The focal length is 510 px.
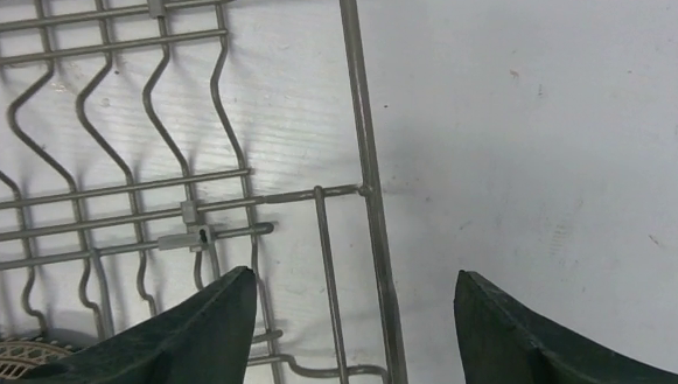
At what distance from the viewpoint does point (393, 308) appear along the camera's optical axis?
0.887ft

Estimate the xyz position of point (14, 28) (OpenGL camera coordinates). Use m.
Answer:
(-0.159, 0.080, -0.259)

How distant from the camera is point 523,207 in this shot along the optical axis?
0.268 metres

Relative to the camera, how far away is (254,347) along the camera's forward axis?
0.270 m

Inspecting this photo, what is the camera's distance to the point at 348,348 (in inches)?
10.67

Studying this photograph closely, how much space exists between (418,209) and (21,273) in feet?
0.686

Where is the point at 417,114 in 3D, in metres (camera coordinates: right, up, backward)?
(0.041, 0.040, -0.265)

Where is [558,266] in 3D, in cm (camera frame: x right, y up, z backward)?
(12.1, -4.1, -27.0)

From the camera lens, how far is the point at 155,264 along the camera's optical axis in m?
0.267

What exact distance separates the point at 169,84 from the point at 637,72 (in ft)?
0.806

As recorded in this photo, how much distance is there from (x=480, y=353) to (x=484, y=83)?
0.604ft

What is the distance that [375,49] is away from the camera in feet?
0.864

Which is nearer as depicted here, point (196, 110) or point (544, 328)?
point (544, 328)

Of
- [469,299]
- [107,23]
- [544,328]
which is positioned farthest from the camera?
[107,23]

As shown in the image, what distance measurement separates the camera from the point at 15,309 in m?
0.268

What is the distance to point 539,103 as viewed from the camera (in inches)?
10.45

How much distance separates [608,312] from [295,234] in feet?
0.586

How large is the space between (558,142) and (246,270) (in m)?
0.193

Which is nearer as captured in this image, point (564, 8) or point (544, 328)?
point (544, 328)

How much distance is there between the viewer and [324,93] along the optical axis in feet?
0.868

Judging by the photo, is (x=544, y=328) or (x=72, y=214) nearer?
(x=544, y=328)

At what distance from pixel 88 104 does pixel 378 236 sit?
0.163 metres

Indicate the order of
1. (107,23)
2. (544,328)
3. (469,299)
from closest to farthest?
(544,328), (469,299), (107,23)
